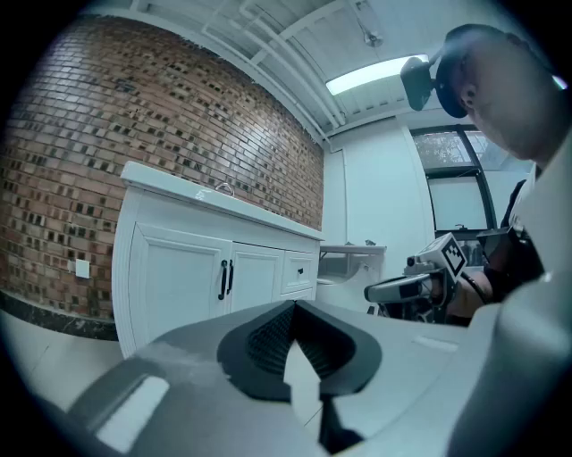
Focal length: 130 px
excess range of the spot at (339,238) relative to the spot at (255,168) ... 0.552 meters
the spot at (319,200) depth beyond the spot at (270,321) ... 1.774 meters
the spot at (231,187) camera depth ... 0.946 meters
